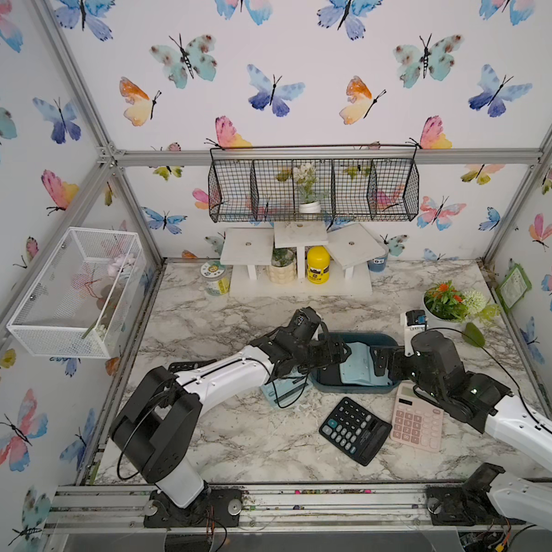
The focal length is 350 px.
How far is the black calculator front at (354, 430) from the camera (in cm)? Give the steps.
Actual span ≈ 14.2 cm
Endpoints: (328, 414), (379, 446)
Apparent span = √((379 - 328)² + (446 - 414)²) = 60 px
Depth = focal length × actual span / apparent span = 350 × 14.2 / 60 = 82.8 cm
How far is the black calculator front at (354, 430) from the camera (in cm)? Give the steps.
Actual span ≈ 11.6 cm
Endpoints: (341, 450), (367, 409)
Apparent span = √((367 - 341)² + (450 - 409)²) = 49 px
Depth = focal length × actual span / apparent span = 350 × 11.6 / 49 = 82.9 cm
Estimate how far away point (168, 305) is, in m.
1.111
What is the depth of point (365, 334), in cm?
104.8
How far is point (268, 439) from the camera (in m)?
0.851
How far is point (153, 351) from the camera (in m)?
1.006
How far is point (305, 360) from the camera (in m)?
0.738
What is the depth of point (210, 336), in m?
1.041
